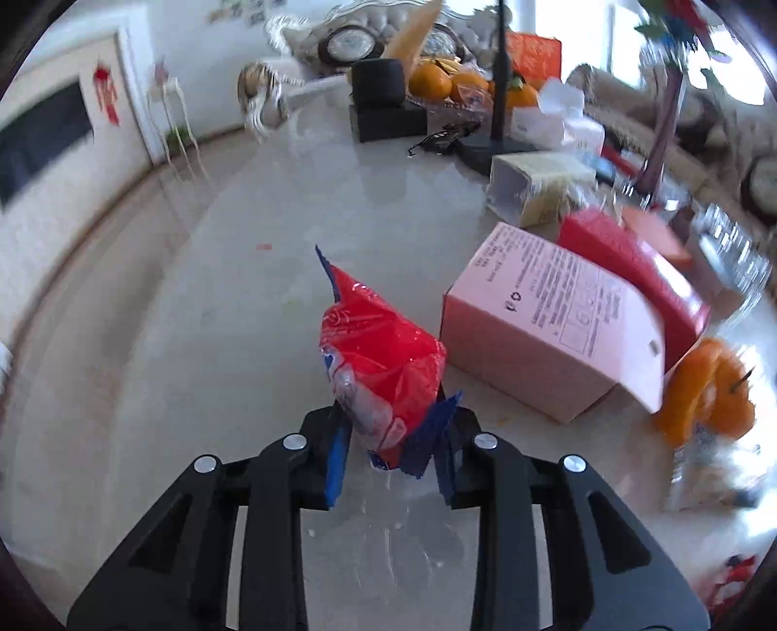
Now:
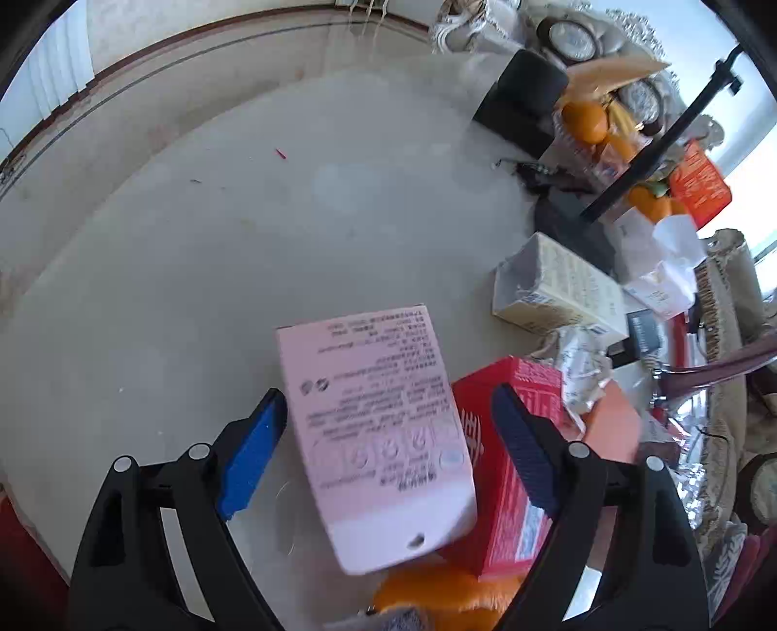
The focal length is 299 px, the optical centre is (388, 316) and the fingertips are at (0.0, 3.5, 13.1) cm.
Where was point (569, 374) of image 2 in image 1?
[596, 209]
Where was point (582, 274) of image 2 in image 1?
[538, 159]
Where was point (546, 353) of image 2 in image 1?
[572, 211]
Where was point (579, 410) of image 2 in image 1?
[620, 228]
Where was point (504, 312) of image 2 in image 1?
[523, 220]
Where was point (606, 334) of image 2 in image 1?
[586, 177]
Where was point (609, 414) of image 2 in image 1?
[635, 222]
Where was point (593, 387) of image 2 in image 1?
[613, 210]
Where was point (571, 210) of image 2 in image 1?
[484, 142]
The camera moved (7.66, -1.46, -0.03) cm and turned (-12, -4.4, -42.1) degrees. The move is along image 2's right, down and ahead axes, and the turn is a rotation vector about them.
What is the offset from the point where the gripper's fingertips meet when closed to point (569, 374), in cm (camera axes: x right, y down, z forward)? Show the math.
Match in image 1: (596, 209)
Lens distortion: too large to triangulate
Estimated depth ≈ 14.3 cm
Right of the camera ≈ 10.1 cm
Down from the camera ≈ 3.3 cm
From the fingertips = (right, down, depth) - fingertips = (10.1, 3.3, 14.3) - (0.0, 3.5, 13.1) = (10.1, -0.2, 1.2) cm
Is that point where the fingertips would close? no
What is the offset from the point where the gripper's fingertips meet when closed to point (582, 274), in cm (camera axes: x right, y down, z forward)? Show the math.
Match in image 1: (538, 159)
Lens distortion: too large to triangulate
Estimated depth ≈ 16.6 cm
Right of the camera ≈ 12.8 cm
Down from the camera ≈ -2.7 cm
From the fingertips = (right, down, depth) - fingertips = (12.8, -2.7, 16.6) - (0.0, 3.5, 13.1) = (12.8, -6.2, 3.5) cm
Is that point where the fingertips would close? no
